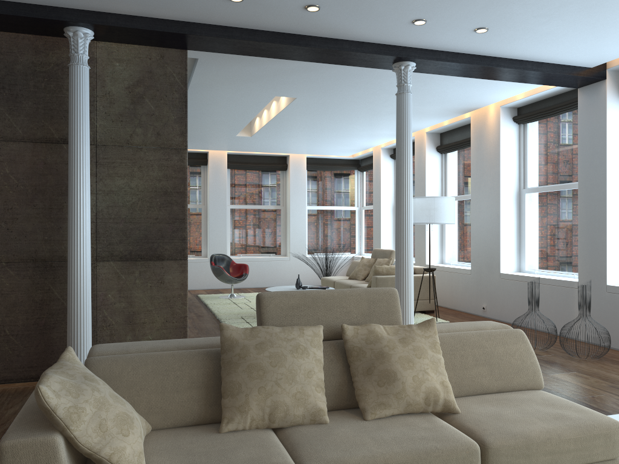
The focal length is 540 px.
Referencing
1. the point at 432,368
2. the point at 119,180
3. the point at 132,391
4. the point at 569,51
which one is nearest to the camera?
the point at 132,391

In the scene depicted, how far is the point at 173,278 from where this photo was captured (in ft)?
15.8

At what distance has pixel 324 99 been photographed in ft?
23.3

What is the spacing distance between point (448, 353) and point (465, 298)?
18.6 feet

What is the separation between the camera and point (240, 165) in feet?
39.4

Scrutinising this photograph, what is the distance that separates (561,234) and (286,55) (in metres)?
4.24

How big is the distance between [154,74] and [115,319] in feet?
7.19

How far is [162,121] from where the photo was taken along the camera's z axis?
4796 mm

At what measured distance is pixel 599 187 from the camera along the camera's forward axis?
586 centimetres

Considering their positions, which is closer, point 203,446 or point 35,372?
point 203,446

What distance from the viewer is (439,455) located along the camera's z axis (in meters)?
2.16

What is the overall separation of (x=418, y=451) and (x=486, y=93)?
5.59m

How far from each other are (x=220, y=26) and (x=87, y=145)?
1.48m

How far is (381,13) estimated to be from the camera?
14.0ft

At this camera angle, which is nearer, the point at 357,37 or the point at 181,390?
the point at 181,390

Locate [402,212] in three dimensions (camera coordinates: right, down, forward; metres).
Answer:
(0.91, -0.19, 5.20)

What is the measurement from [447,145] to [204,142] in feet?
15.2

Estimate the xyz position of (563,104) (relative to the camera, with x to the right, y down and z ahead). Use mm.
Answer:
(3145, -1582, 6632)

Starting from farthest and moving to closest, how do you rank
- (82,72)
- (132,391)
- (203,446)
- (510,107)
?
(510,107) > (82,72) > (132,391) > (203,446)

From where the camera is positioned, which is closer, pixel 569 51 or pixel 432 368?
pixel 432 368

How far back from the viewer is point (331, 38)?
15.8 feet

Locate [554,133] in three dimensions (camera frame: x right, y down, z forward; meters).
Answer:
(3.20, -1.28, 7.00)

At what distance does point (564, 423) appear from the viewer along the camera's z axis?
7.99ft
